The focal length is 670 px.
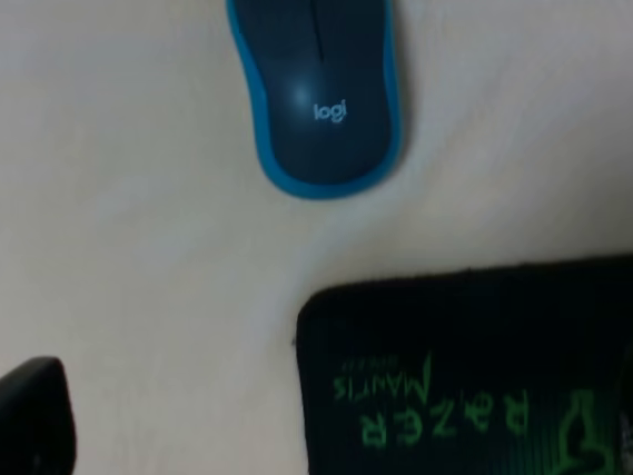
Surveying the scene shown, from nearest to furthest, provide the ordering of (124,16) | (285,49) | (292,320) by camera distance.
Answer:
(285,49), (124,16), (292,320)

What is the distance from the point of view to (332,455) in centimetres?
28.9

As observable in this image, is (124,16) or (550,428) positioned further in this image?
(550,428)

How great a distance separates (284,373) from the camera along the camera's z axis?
283 millimetres

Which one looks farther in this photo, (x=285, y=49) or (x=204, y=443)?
(x=204, y=443)

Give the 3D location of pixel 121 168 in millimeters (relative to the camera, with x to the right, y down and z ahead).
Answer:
(-77, -27, 266)

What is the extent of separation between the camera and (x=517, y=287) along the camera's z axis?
0.932ft

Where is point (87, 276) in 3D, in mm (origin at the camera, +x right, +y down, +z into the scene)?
(-91, 16, 271)

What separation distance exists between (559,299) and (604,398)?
0.048 metres

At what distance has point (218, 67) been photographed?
0.862 feet

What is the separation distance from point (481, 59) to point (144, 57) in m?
0.132

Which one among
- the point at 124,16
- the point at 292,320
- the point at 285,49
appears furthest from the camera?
the point at 292,320

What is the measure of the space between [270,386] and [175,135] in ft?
0.361

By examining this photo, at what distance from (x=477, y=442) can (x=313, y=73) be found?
17.1cm

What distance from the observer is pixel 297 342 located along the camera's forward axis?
0.281 m

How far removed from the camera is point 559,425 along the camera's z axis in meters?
0.294

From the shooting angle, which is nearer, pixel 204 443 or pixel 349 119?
pixel 349 119

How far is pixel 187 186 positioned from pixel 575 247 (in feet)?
0.530

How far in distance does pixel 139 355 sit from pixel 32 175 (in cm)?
8.3

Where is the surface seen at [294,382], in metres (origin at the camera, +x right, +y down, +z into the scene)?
(-0.009, 0.060, 0.284)

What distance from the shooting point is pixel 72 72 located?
10.20 inches

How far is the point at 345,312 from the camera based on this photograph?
0.280 m

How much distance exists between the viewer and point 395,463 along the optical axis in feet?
0.956
